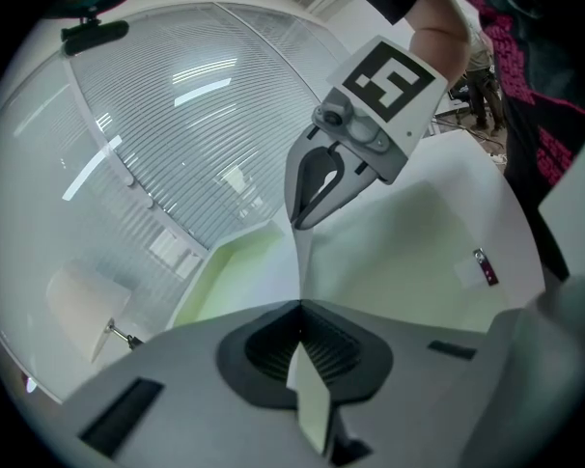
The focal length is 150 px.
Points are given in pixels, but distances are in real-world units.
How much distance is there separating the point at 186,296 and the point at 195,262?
0.149m

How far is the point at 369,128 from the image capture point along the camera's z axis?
9.8 centimetres

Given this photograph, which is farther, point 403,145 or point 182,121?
point 182,121

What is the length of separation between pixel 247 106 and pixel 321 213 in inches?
26.32

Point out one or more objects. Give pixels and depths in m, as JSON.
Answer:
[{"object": "green folder", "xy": [229, 274], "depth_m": 0.341}]

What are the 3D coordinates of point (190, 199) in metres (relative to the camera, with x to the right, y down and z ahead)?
(-0.324, -0.109, 0.408)

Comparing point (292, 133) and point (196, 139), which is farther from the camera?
point (292, 133)

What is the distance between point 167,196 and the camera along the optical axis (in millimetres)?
365

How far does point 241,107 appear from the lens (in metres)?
0.478

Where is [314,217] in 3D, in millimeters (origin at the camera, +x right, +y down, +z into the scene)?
(22, -17, 147)

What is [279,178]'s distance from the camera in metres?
0.593

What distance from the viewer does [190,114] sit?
37.4 centimetres

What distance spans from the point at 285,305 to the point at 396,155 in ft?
0.514

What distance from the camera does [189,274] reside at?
1.328ft

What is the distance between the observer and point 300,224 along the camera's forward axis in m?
0.155

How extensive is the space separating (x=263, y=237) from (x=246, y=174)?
0.314 m

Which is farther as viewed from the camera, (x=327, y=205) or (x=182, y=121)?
(x=182, y=121)

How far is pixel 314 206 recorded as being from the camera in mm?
144
